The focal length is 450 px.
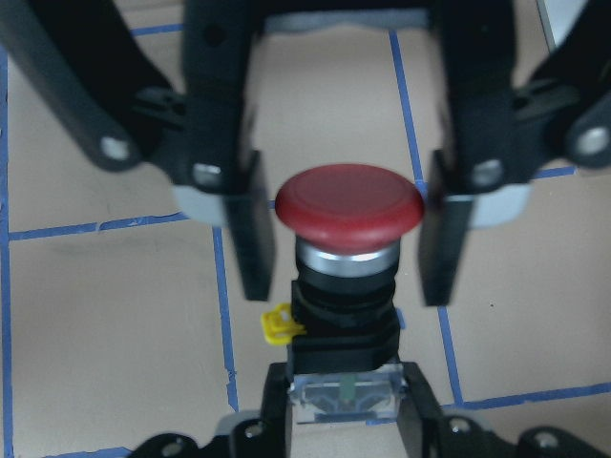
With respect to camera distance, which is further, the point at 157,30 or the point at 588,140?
the point at 157,30

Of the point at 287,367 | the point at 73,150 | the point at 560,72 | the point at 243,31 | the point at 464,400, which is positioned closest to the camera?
the point at 243,31

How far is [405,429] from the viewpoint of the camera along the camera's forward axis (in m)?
0.117

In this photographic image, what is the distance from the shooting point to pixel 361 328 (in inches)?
4.02

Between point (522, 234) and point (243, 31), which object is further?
point (522, 234)

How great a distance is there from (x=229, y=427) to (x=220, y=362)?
0.402 m

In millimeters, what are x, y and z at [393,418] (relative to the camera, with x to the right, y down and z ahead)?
(22, 52, 123)

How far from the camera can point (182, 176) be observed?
10.0 cm

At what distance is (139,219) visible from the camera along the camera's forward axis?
0.503 meters

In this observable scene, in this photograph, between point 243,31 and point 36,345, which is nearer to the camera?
point 243,31

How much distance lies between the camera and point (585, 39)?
0.288ft

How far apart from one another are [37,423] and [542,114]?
1.826 feet

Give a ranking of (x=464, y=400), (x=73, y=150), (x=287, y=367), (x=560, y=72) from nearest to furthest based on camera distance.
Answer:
(x=560, y=72), (x=287, y=367), (x=464, y=400), (x=73, y=150)

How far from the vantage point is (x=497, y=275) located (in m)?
0.500

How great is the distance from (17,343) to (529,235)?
0.579m

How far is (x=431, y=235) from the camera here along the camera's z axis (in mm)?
108

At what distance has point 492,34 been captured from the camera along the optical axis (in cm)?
7.3

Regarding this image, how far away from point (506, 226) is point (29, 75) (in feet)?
1.661

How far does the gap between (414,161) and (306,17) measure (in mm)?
458

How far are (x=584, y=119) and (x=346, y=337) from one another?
65mm

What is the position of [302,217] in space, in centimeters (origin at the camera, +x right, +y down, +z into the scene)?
(-0.2, -0.2, 8.4)

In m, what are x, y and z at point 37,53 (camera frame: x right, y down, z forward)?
(-0.050, -0.032, 0.080)

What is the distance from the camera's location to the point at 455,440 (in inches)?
3.62
